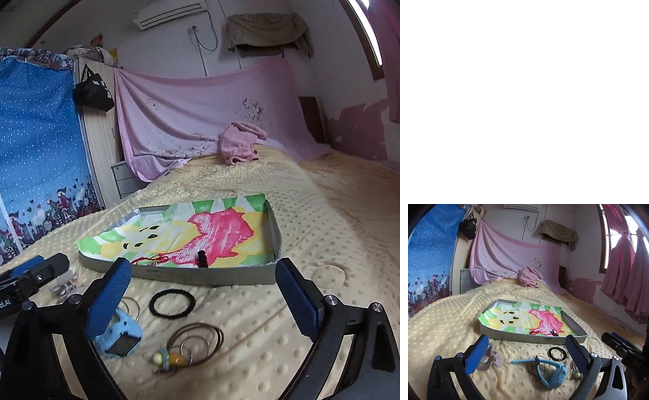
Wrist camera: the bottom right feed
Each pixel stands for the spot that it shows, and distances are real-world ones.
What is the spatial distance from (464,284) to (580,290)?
185.5cm

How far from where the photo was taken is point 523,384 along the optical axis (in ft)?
0.42

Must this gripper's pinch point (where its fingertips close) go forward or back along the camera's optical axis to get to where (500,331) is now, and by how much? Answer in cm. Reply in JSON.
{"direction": "forward", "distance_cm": 8.0}

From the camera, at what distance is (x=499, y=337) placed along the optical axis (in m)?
0.22

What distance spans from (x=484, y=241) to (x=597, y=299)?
78.45 inches

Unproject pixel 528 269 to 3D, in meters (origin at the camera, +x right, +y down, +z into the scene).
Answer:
(0.028, -0.631, 1.377)

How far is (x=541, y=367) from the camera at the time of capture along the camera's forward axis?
16.7cm

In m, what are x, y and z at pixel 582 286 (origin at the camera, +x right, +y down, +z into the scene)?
(0.911, -0.367, 1.291)

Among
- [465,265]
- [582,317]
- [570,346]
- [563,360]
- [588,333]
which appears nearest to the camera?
[570,346]

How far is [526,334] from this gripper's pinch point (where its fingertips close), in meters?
0.09

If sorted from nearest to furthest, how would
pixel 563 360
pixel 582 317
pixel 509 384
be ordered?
pixel 509 384, pixel 563 360, pixel 582 317

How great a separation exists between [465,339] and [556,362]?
0.732 feet

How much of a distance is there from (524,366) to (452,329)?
205 millimetres

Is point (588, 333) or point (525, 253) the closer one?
point (588, 333)

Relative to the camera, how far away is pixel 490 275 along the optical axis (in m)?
1.16

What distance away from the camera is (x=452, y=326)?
19.4 cm

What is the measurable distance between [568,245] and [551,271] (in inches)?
30.04

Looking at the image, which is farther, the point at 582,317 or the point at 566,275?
the point at 566,275

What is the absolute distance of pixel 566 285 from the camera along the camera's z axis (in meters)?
1.76

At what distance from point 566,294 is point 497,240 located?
1.54 m

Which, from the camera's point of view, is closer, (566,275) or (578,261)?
(578,261)

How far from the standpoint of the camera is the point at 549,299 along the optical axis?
0.73 metres

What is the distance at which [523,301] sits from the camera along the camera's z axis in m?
0.58

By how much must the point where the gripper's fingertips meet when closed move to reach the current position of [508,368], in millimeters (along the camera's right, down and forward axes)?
(-36, 77, 17)

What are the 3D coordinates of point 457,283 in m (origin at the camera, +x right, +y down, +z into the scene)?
(-1.031, -0.375, 1.065)

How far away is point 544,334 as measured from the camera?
0.29 m

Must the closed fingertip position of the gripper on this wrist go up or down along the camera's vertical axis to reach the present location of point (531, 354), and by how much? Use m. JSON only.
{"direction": "down", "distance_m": 0.068}
